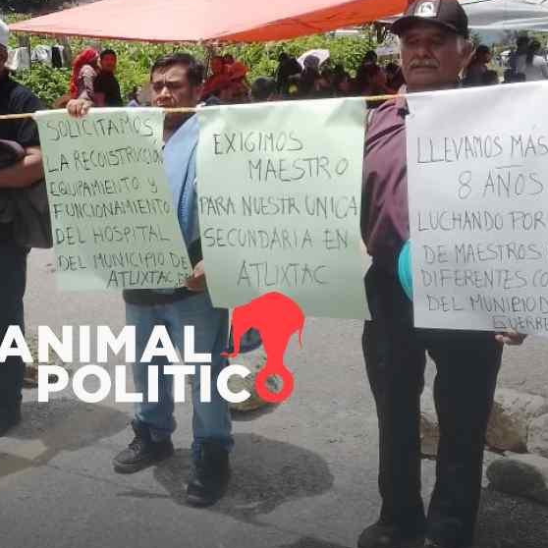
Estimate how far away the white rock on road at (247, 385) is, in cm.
460.9
